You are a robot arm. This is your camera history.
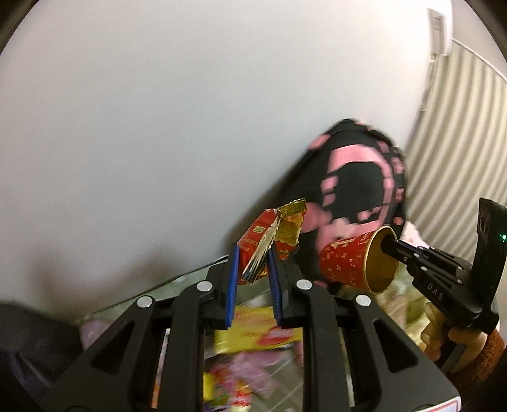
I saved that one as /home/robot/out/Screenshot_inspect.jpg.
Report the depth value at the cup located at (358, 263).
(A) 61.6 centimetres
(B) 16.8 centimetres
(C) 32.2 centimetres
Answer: B
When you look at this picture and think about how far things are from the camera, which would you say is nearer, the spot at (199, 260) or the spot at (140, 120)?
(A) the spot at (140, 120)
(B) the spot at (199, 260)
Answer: A
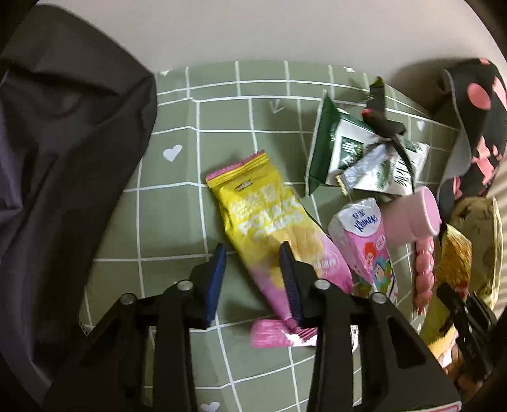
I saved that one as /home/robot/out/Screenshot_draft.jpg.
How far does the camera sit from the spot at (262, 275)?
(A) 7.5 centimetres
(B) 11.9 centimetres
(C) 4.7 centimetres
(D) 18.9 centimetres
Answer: B
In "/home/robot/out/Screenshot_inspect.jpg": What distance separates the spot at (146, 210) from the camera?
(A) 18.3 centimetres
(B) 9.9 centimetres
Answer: A
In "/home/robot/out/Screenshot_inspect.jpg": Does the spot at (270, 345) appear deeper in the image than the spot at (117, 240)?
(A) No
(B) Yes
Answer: B
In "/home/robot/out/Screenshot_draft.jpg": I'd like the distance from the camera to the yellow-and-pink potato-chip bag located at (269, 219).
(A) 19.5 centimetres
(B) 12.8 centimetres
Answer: B
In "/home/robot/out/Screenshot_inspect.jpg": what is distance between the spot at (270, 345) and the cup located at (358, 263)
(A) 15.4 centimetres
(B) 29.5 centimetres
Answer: A
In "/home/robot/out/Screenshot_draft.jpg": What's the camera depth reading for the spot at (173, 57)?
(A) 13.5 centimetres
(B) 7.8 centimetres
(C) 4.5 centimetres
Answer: A
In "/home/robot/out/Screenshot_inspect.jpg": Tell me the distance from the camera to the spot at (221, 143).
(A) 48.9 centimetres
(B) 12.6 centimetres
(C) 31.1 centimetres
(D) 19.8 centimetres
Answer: D
